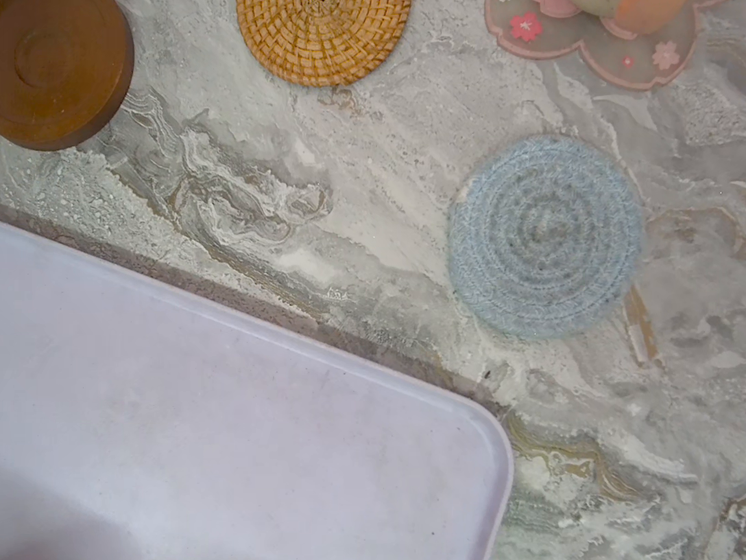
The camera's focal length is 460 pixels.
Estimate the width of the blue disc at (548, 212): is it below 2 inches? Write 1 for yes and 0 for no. 0
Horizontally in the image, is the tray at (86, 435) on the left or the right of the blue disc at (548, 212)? Left.
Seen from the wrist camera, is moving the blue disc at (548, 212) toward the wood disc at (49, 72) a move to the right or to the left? Left.
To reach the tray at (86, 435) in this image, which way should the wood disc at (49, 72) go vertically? Down.
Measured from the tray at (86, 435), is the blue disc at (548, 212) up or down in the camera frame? Up.
